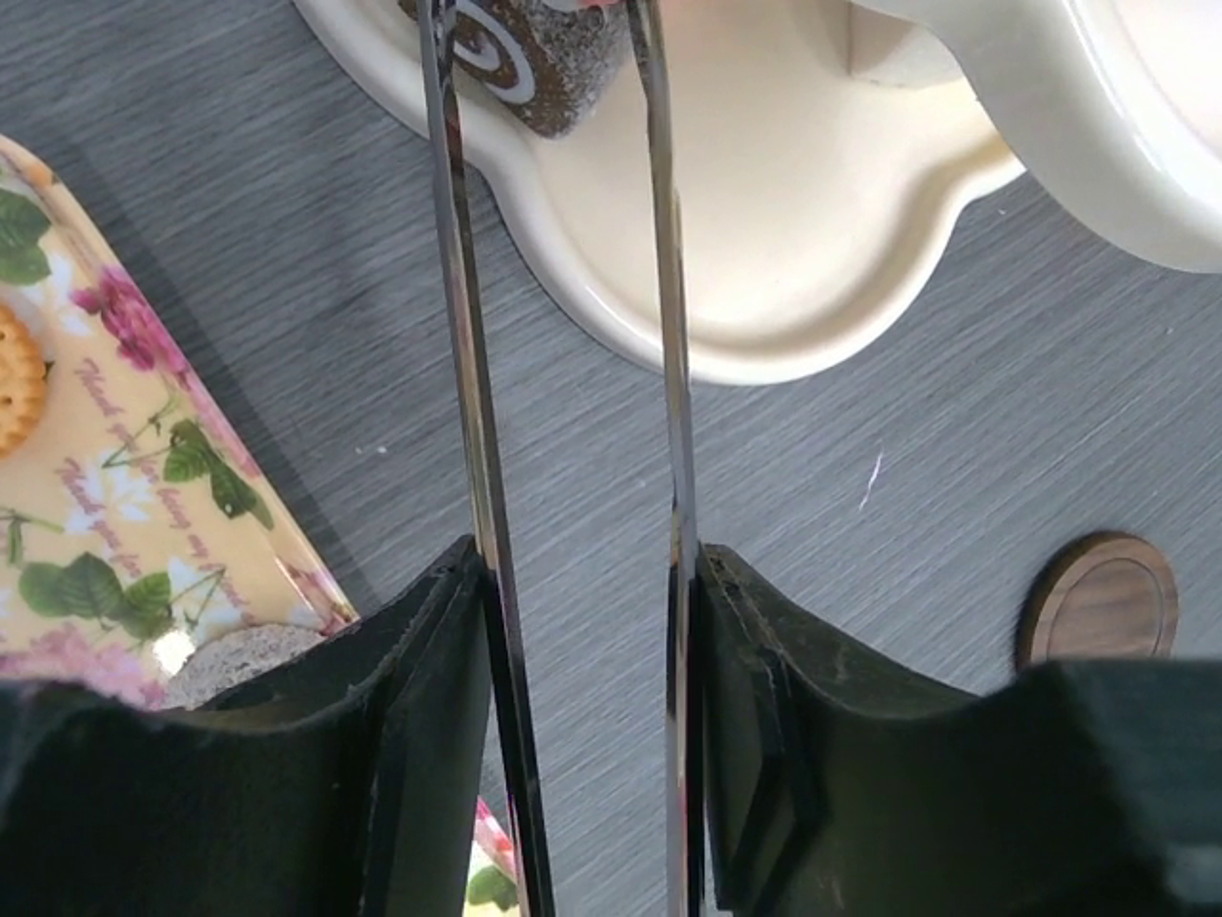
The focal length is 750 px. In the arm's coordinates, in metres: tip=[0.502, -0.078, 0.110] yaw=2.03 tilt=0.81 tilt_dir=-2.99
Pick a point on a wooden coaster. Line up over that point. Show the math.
Wooden coaster: pixel (1104, 600)
Spot straight below the gripper: (510, 489)
Gap right in the image ≈ 0.260 m
Gap up in the image ≈ -0.063 m
Image right, in the arm's axes = (cos(yaw), sin(yaw)) = (cos(2.03), sin(2.03)) = (-0.443, 0.896)
Image up, in the arm's axes = (-sin(yaw), cos(yaw)) = (-0.896, -0.443)
Move = gap right × image right + gap up × image up = 0.260 × (-0.443, 0.896) + (-0.063) × (-0.896, -0.443) = (-0.059, 0.261) m
New position = tip + move = (0.502, -0.078) + (-0.059, 0.261) = (0.443, 0.183) m
Distance to move = √((-0.059)² + 0.261²) = 0.268 m
Lined up before moving (within 0.02 m)? 0.268 ≥ 0.02, so no
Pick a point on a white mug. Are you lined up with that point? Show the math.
White mug: pixel (1100, 90)
Spot straight below the gripper: (510, 489)
Gap right in the image ≈ 0.056 m
Gap up in the image ≈ 0.075 m
Image right, in the arm's axes = (cos(yaw), sin(yaw)) = (cos(2.03), sin(2.03)) = (-0.443, 0.896)
Image up, in the arm's axes = (-sin(yaw), cos(yaw)) = (-0.896, -0.443)
Move = gap right × image right + gap up × image up = 0.056 × (-0.443, 0.896) + 0.075 × (-0.896, -0.443) = (-0.092, 0.017) m
New position = tip + move = (0.502, -0.078) + (-0.092, 0.017) = (0.410, -0.061) m
Distance to move = √((-0.092)² + 0.017²) = 0.094 m
Lined up (within 0.02 m)? 0.094 ≥ 0.02, so no
